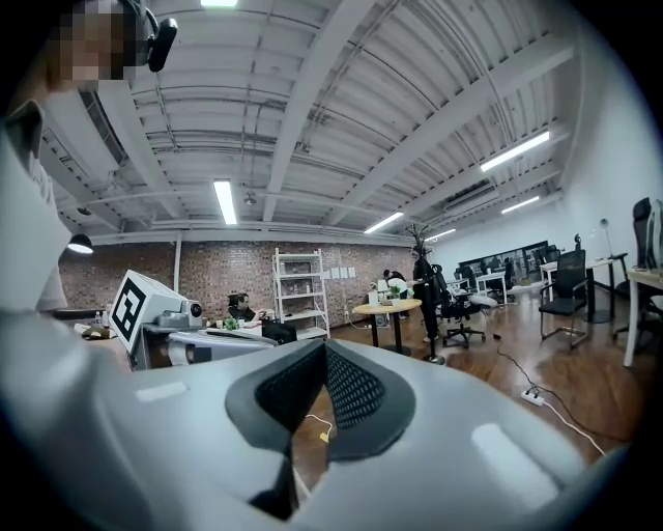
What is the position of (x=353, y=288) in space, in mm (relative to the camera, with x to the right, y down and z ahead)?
(758, 795, 4438)

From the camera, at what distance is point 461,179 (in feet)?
7.987

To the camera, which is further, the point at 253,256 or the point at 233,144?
the point at 253,256

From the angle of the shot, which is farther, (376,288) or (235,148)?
(376,288)

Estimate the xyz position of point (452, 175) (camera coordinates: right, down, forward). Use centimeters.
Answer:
(264.3, -181.4, 254.8)

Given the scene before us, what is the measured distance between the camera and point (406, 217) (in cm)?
390.8

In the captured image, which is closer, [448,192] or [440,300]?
[440,300]

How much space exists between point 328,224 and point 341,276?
1.467 metres

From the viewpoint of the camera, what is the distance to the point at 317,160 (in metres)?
2.167

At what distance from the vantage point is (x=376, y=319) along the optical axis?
385.7cm

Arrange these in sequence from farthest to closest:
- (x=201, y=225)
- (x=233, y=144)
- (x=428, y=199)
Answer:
(x=428, y=199) > (x=201, y=225) > (x=233, y=144)

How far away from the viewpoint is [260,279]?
11.191ft

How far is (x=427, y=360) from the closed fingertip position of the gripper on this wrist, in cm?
228.6

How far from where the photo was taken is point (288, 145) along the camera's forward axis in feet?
4.837

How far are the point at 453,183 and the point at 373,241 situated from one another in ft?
9.570

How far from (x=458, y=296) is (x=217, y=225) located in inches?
177.07

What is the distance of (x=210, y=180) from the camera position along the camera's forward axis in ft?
6.918

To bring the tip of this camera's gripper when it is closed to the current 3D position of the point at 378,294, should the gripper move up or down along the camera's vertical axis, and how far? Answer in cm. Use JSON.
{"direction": "down", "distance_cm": 47.0}

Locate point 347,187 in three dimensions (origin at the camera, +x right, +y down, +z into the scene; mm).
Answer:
(401, -1483, 2940)

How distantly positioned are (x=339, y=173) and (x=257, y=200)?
173.7cm

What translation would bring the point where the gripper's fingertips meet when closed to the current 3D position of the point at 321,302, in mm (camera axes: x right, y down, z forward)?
(-143, 993, 3799)

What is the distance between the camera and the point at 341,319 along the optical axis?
160.06 inches

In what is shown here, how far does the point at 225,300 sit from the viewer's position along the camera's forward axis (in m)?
2.964

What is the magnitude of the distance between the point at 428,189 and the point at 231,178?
406.9 centimetres

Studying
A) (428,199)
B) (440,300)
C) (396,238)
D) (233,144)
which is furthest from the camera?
(396,238)

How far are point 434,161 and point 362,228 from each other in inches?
122.77

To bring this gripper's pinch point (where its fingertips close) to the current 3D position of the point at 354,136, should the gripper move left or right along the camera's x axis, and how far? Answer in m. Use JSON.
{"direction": "right", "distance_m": 0.378}
